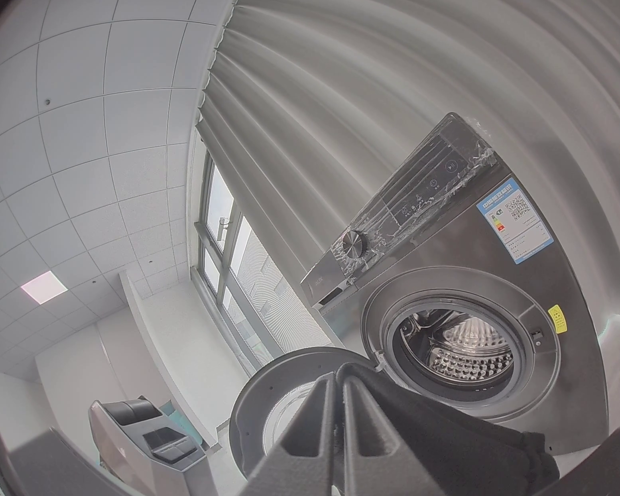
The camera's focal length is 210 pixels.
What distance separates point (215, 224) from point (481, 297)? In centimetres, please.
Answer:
301.5cm
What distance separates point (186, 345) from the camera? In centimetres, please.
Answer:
324.9cm
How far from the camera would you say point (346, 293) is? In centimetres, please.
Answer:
49.9cm
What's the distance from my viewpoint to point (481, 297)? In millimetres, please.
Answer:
270mm
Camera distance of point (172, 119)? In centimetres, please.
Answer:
164.5cm
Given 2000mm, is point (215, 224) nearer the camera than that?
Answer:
No
